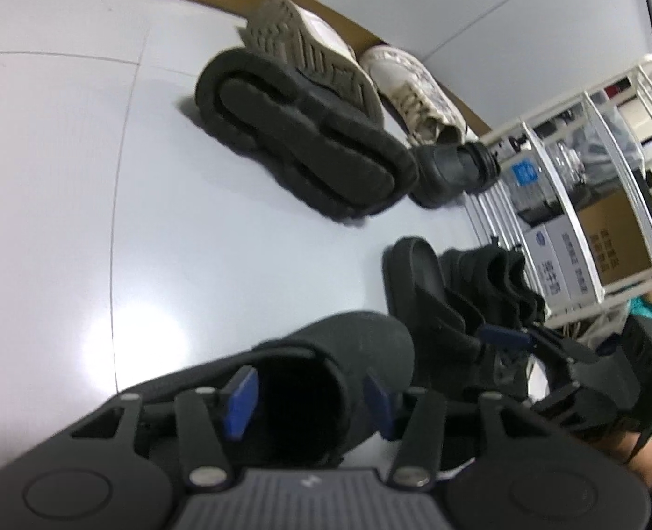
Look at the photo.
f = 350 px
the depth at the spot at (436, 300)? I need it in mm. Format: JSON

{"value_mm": 373}

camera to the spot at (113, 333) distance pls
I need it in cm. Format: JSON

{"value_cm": 21.0}

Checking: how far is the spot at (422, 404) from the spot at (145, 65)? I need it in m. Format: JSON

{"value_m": 0.419}

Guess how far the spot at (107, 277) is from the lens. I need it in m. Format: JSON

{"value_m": 0.220}

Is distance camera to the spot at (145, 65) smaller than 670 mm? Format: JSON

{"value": true}

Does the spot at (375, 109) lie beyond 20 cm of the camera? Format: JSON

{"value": true}

